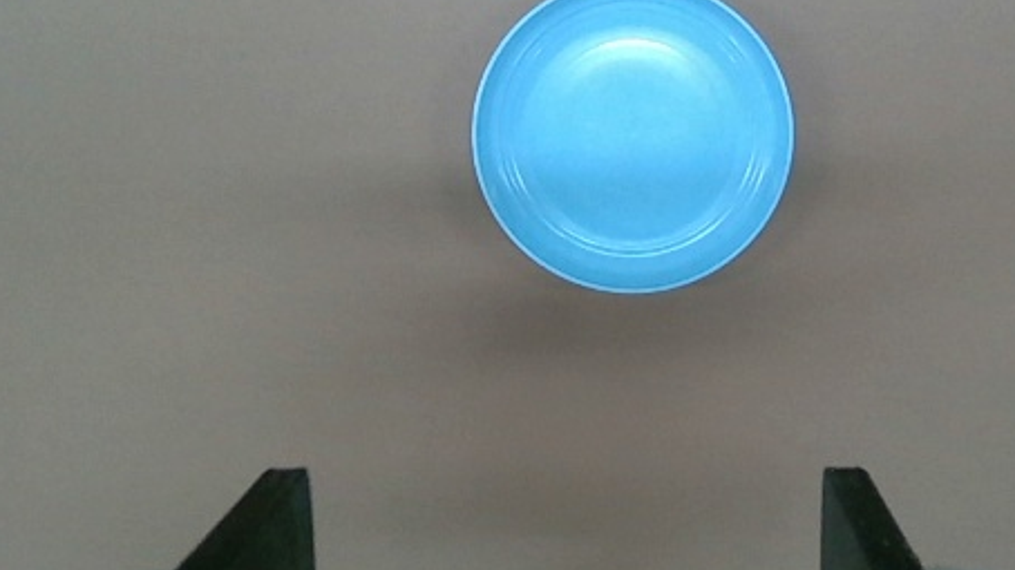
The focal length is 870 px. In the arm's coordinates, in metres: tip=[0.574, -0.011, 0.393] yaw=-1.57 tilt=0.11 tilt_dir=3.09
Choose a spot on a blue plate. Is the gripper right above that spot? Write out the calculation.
Blue plate: at (633, 133)
Going straight down, the gripper lands at: (611, 133)
Offset right in the picture ≈ 0.014 m
Offset up in the picture ≈ 0.000 m
Picture right, in the arm's axes = (cos(yaw), sin(yaw)) = (cos(-1.57), sin(-1.57)) = (0.001, -1.000)
Picture up, in the arm's axes = (-sin(yaw), cos(yaw)) = (1.000, 0.001)
Move = offset right × picture right + offset up × picture up = 0.014 × (0.001, -1.000) + 0.000 × (1.000, 0.001) = (0.000, -0.014) m
Goal = tip + move = (0.574, -0.011) + (0.000, -0.014) = (0.574, -0.025) m
Length of the move = √(0.000² + (-0.014)²) = 0.014 m
Lined up (within 0.02 m)? 0.014 < 0.02, so yes
